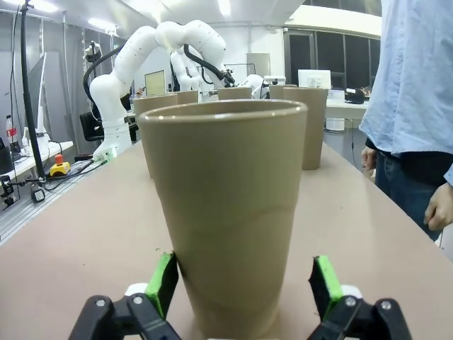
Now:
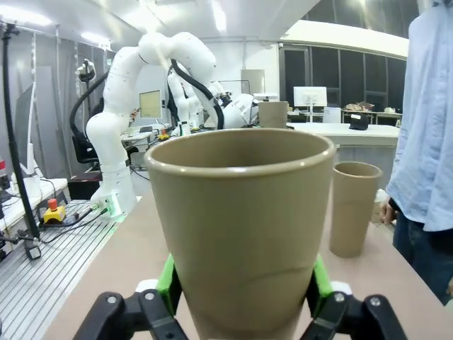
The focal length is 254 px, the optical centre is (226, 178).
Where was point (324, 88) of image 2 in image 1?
[328, 72]
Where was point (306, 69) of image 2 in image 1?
[311, 54]
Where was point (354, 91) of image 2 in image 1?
[359, 76]
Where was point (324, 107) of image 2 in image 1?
[328, 90]
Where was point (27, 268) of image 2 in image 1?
[31, 208]
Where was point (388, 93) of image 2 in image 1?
hidden
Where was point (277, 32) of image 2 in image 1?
[281, 17]
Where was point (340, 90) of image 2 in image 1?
[345, 74]
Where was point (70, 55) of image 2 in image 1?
[77, 41]
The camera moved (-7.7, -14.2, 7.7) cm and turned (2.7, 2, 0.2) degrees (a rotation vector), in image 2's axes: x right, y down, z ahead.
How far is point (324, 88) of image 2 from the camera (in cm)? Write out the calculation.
Match in image 1: (328, 72)
Lens distortion: too large to triangulate
Estimated depth ≈ 491.2 cm
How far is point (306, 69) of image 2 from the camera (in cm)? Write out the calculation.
Match in image 1: (311, 54)
Lens distortion: too large to triangulate
Estimated depth ≈ 557.6 cm
